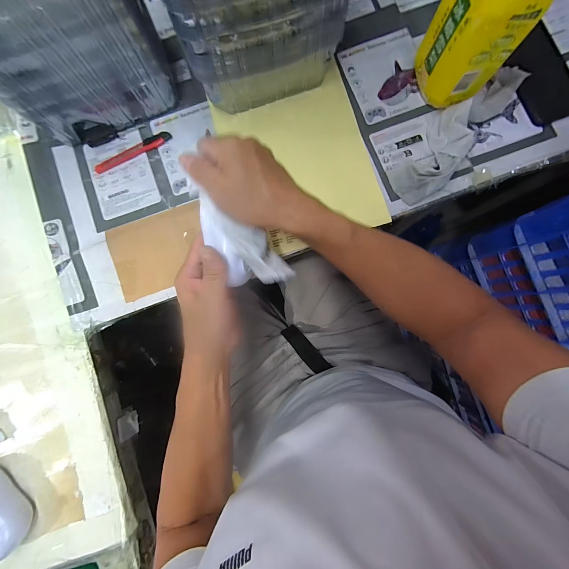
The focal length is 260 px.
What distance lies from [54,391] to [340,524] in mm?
400

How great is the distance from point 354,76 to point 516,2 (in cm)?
19.3

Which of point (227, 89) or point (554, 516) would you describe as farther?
point (227, 89)

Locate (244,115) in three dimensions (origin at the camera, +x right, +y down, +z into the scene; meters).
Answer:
(-0.061, -0.260, 0.397)

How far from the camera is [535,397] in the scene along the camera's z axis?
7.37 inches

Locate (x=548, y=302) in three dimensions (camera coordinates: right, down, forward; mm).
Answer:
(440, 30, 431)

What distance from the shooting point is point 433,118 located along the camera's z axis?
0.385 m

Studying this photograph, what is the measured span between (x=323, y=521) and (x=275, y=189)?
26.5cm

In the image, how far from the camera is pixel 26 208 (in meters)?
0.382

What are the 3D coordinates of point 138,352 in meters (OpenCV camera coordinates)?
(-0.501, 0.233, 0.887)

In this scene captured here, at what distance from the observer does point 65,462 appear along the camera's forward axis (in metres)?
0.348

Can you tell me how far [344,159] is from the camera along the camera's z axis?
0.394 m

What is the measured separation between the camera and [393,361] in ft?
1.567

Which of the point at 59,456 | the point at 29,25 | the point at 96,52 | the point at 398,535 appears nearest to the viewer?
the point at 398,535

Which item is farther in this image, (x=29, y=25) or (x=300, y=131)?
(x=300, y=131)

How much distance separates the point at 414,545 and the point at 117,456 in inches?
14.78

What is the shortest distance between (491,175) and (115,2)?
0.505 metres

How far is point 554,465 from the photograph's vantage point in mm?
163

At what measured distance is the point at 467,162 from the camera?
379 mm

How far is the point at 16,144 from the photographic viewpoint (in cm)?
39.3

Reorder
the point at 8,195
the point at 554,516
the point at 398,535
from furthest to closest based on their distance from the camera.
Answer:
the point at 8,195
the point at 398,535
the point at 554,516

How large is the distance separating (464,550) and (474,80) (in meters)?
0.483

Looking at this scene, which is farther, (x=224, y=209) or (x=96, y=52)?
(x=96, y=52)
